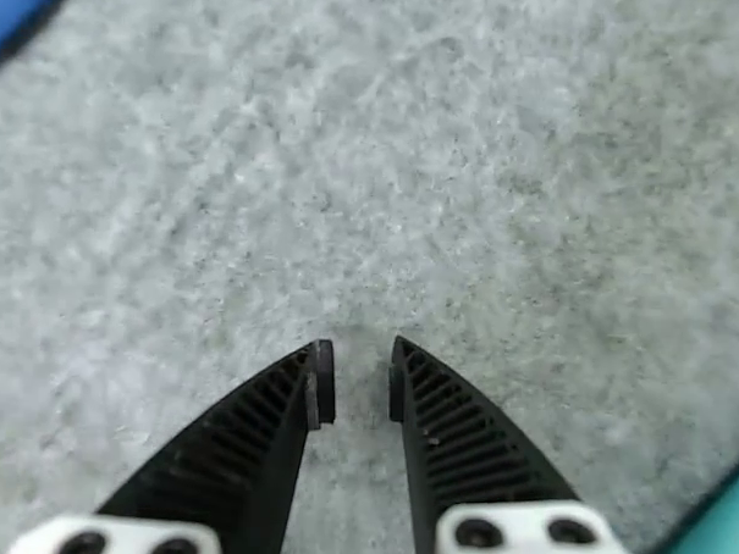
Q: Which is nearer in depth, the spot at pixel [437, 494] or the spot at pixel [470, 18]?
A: The spot at pixel [437, 494] is closer.
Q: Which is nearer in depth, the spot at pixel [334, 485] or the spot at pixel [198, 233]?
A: The spot at pixel [198, 233] is closer.
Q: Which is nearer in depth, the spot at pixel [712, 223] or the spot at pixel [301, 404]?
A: The spot at pixel [301, 404] is closer.
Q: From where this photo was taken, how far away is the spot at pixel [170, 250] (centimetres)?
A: It's about 13 centimetres away.
